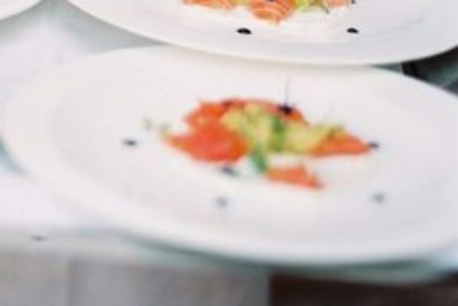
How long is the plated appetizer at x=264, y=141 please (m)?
around 0.138m

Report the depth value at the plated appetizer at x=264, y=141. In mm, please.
around 1479mm

